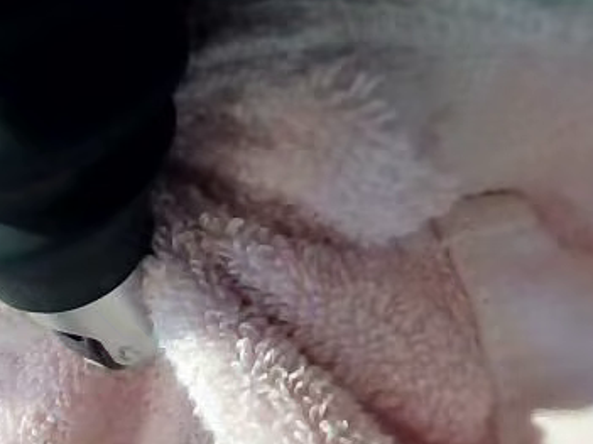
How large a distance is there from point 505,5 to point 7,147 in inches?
3.39

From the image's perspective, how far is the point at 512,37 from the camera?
0.10 m

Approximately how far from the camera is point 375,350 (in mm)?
89

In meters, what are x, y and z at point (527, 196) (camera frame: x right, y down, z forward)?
(0.050, -0.005, 0.121)

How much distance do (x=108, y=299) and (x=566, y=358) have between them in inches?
3.58

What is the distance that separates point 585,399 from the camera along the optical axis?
0.355 feet

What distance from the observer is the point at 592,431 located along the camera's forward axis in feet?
0.35

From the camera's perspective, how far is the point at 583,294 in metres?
0.12

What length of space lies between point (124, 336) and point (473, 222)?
77 mm

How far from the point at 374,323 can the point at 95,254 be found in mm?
47

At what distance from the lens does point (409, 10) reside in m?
0.09

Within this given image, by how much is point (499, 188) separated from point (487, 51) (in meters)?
0.03

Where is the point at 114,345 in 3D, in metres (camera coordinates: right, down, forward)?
(-0.030, 0.020, 0.080)

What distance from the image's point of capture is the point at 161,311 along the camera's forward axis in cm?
7.7

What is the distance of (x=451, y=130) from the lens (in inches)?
4.12

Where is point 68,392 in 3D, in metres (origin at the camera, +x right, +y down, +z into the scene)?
(-0.043, 0.033, 0.091)

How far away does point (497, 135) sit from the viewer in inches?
4.29
